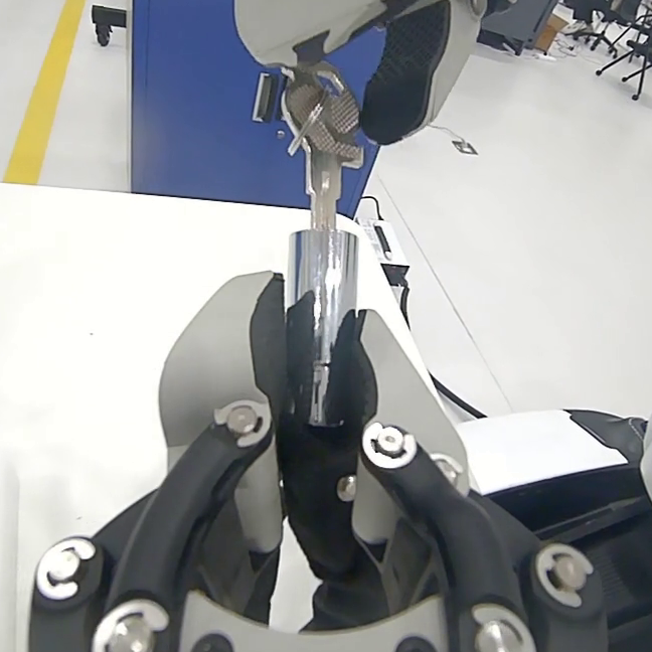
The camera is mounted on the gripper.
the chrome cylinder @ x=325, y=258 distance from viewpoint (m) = 0.122
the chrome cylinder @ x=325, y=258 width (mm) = 16
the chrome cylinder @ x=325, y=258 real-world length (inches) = 1.9
